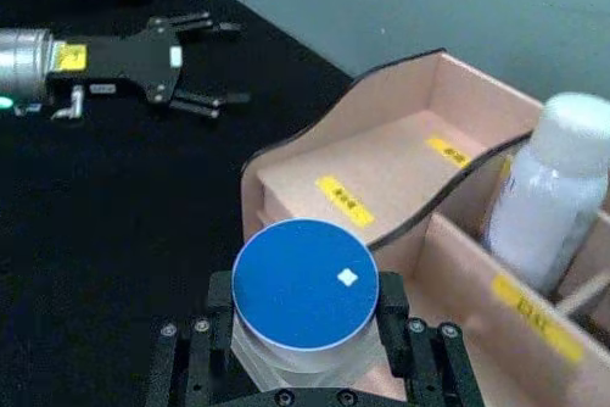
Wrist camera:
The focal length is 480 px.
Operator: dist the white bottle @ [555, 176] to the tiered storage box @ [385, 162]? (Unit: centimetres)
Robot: 14.3
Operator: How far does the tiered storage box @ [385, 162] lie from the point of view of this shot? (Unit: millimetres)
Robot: 356
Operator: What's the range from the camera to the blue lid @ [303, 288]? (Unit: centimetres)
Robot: 15.2
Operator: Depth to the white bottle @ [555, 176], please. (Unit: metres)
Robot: 0.223
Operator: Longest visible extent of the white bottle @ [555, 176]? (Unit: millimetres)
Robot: 98
